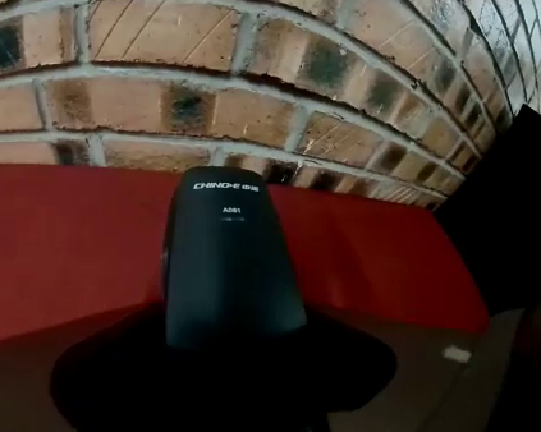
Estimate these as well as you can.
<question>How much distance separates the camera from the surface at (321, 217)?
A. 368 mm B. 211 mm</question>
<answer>B.</answer>
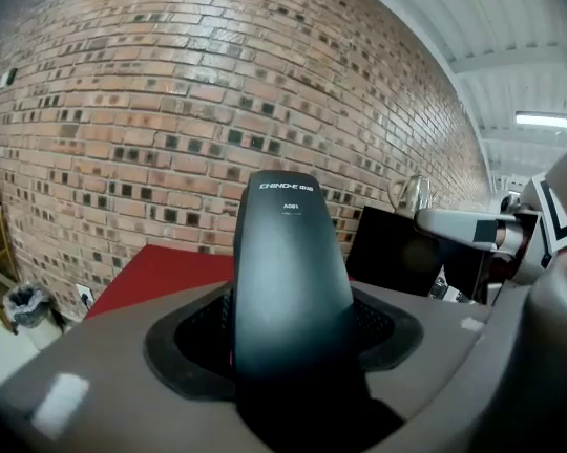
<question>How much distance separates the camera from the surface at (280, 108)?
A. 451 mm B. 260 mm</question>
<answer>A.</answer>
